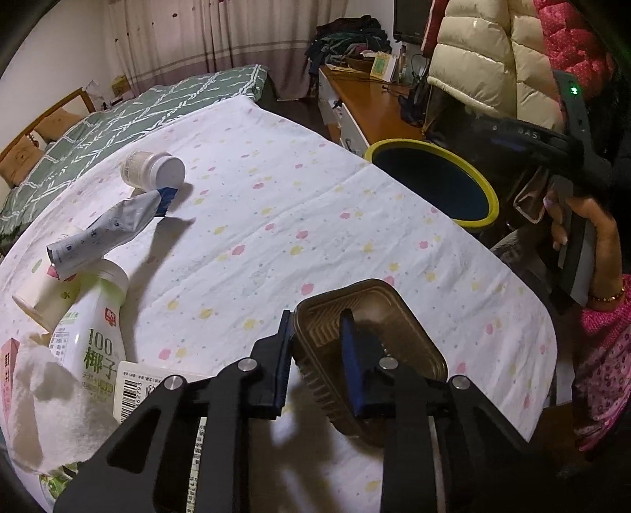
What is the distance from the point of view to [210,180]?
22.5 cm

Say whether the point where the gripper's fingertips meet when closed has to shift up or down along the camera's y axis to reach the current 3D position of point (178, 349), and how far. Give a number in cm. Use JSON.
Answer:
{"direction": "down", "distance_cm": 2.2}

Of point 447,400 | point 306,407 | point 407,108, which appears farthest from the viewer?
point 407,108

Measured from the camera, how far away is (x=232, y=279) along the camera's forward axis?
159 mm

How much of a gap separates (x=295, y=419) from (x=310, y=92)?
2.98 metres

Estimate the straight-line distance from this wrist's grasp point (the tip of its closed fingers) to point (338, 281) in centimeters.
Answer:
3.8

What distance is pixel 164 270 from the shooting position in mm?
162

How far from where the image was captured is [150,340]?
129 millimetres

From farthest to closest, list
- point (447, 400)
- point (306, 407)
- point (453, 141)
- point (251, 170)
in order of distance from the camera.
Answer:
1. point (453, 141)
2. point (251, 170)
3. point (306, 407)
4. point (447, 400)

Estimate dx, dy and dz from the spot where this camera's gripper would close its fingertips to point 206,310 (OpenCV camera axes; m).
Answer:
(-0.069, -0.002, 0.014)

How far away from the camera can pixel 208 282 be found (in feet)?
0.51

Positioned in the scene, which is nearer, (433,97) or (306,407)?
(306,407)

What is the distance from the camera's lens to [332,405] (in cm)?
8.8

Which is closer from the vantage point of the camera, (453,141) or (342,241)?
(342,241)

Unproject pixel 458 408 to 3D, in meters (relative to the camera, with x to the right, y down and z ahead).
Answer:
(0.043, 0.044, 0.053)

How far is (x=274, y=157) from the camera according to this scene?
0.25 meters

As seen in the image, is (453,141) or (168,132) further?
(453,141)

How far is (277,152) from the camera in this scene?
25.5 centimetres

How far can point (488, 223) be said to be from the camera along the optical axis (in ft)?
0.87

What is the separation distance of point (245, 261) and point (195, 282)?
1.54 inches

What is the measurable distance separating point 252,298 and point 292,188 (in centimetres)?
11.3

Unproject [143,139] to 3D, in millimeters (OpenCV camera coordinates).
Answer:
(-258, -184, 267)

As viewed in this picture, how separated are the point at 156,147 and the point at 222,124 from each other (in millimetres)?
103

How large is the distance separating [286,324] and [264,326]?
0.129 feet

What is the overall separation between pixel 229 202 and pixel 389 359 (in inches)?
7.26

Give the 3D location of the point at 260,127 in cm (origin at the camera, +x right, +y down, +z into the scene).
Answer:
(-7.2, -18.0, 28.9)

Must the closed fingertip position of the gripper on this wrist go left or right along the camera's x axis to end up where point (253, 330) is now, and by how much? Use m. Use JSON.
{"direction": "left", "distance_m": 0.036}
